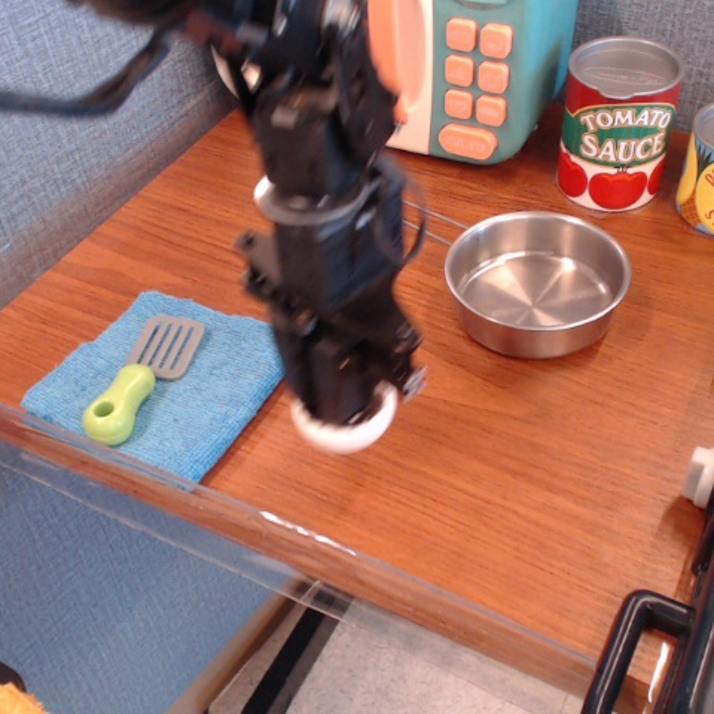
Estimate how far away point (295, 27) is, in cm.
25.9
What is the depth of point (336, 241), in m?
0.332
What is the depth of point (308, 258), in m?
0.335
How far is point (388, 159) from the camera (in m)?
0.343
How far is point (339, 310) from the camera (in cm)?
34.6
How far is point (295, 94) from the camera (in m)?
0.308
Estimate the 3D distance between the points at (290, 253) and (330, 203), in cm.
3.4
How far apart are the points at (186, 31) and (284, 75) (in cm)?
5.8
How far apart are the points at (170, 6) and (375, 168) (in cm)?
13.4
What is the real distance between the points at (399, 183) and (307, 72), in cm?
5.3
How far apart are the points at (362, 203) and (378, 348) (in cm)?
6.1
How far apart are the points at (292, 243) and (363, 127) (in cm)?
5.6
